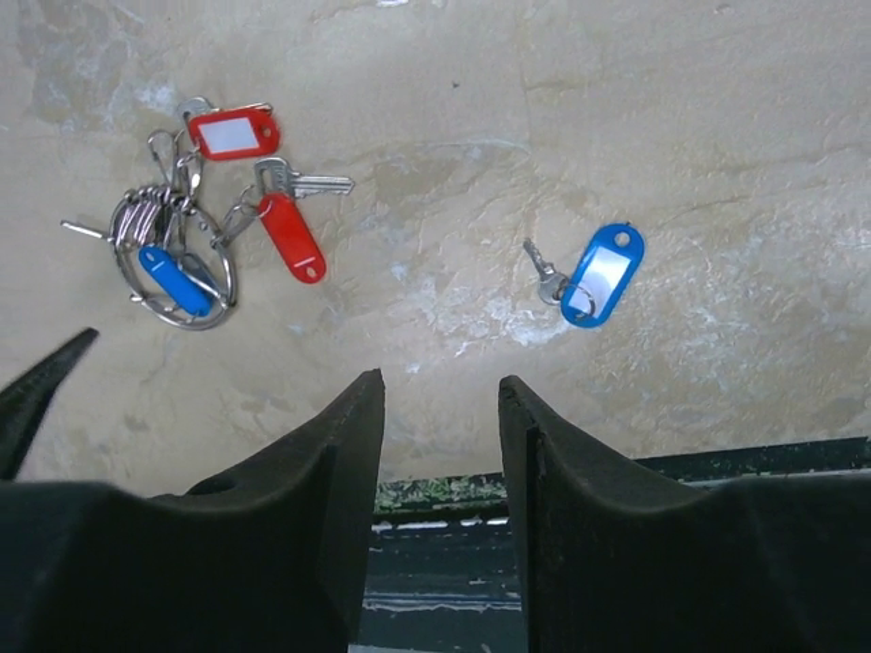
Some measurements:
1. In a mirrored copy of this image, which would be further right, the red tag near (x=286, y=225) or the blue tag near (x=613, y=257)?
the red tag
2. If my eyes are on the red tag near (x=286, y=225) and I'm where the camera is, should I glance left or right to spot the blue tag near (x=613, y=257)?
right
